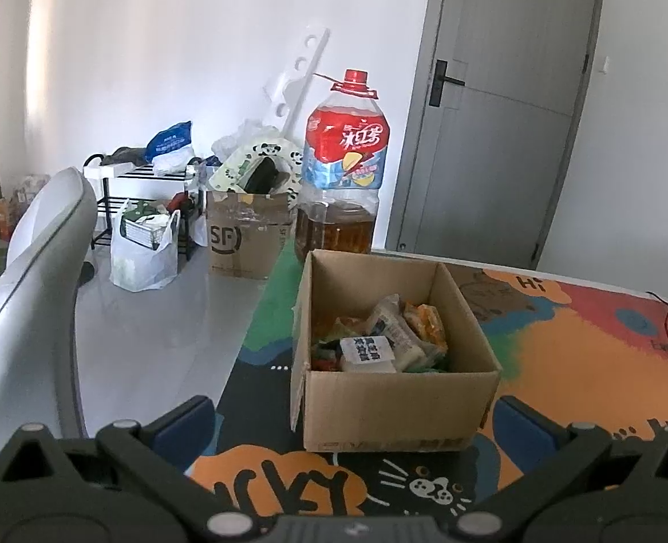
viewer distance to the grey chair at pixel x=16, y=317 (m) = 0.271
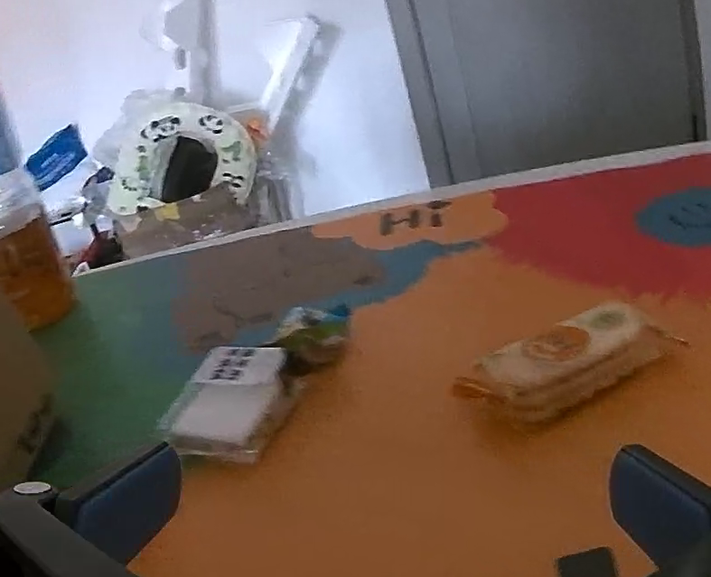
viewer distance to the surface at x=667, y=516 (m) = 0.097
